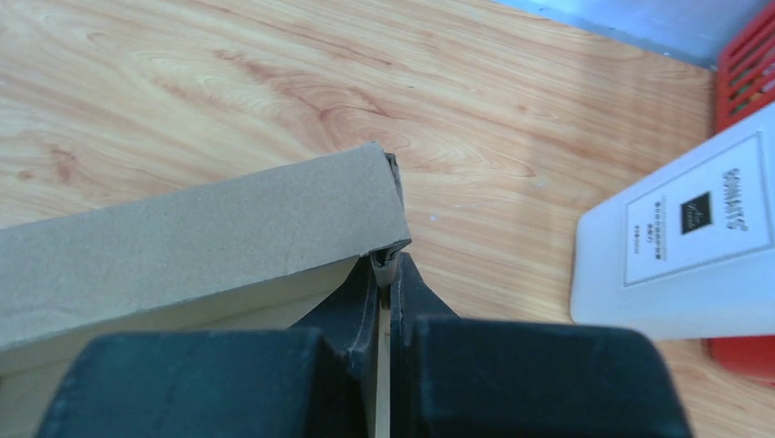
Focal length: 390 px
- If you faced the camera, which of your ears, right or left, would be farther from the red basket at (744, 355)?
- Right
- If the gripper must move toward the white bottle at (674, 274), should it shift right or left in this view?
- Right
